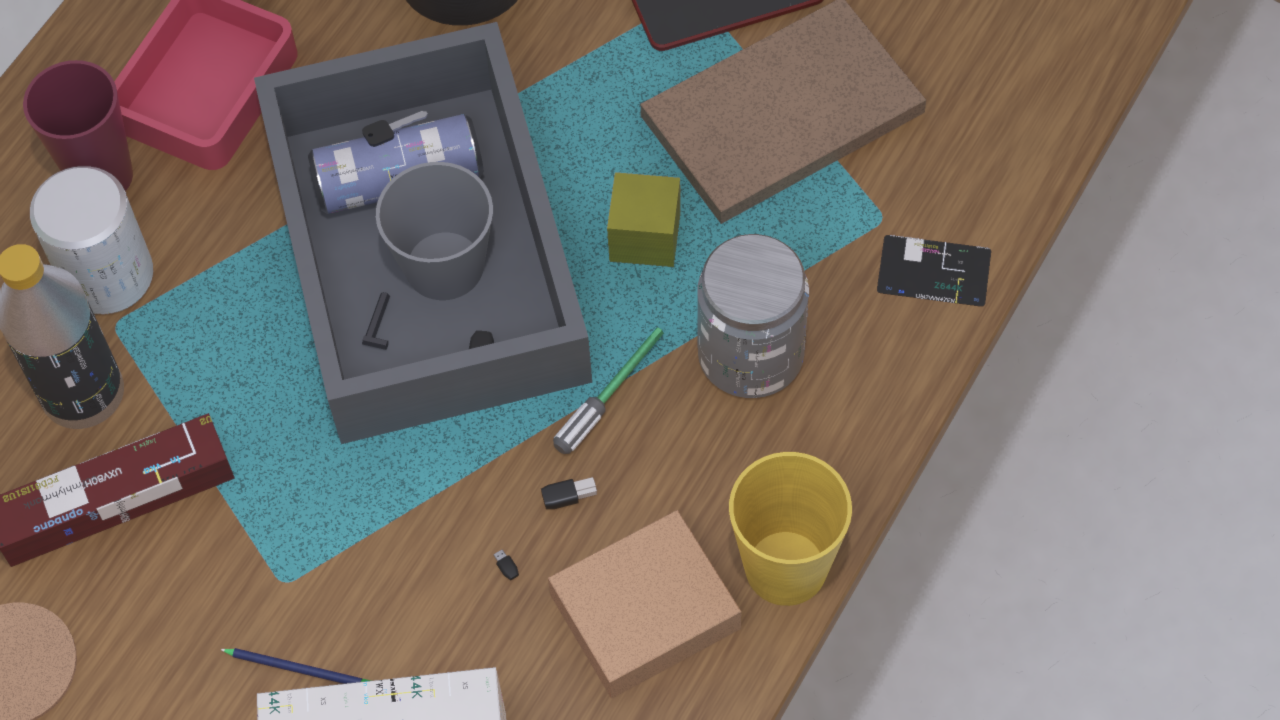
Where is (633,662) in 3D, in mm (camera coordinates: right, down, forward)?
(-5, 217, 1762)

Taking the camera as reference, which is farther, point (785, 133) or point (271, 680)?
point (785, 133)

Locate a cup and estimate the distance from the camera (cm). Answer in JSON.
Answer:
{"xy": [789, 524], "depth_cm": 183.1}

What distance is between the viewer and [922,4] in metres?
2.068

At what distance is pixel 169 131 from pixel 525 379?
1.220ft

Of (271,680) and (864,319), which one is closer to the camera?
(271,680)

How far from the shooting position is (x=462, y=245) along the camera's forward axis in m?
1.960

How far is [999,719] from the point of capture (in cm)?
250.2

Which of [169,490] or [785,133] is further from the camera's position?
[785,133]

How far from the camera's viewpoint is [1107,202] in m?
2.786

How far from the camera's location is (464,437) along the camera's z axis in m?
1.888

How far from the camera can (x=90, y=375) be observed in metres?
1.843

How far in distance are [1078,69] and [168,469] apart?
2.660 ft

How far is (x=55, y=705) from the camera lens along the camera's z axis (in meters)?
1.794

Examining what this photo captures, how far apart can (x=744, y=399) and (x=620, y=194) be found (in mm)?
189

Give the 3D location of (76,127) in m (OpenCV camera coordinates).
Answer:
(-0.456, -0.188, 1.983)

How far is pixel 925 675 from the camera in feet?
8.289

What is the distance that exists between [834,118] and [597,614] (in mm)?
476
